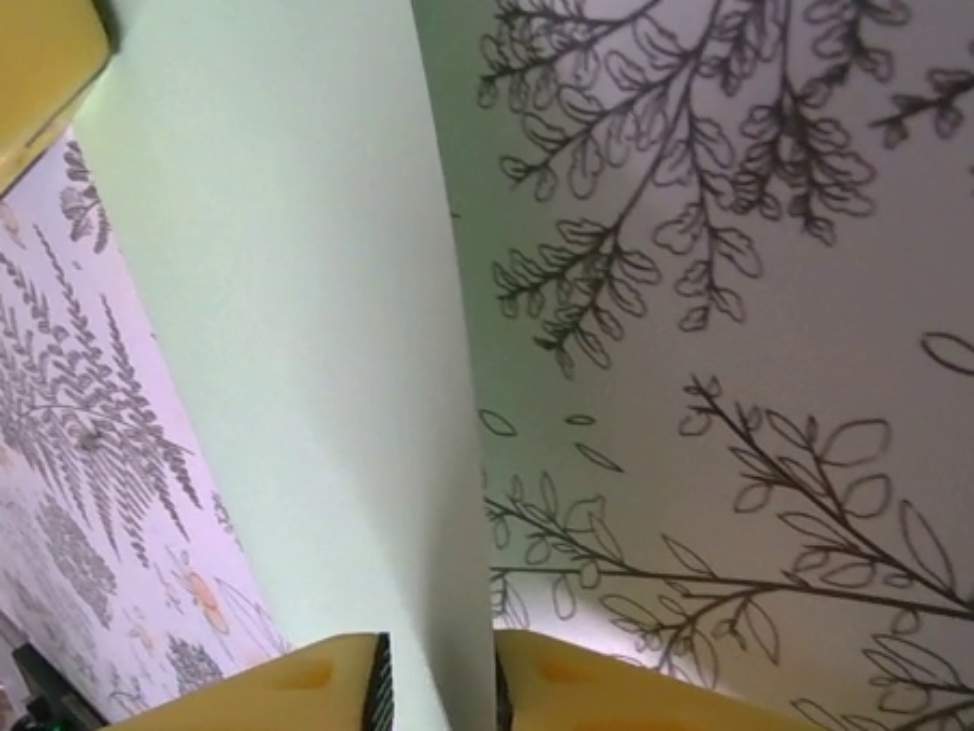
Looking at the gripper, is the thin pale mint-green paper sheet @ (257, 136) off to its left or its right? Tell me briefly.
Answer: I'm going with left.
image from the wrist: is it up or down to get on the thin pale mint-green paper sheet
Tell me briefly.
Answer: Up in the wrist-cam view.
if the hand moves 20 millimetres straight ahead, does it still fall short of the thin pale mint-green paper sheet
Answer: yes
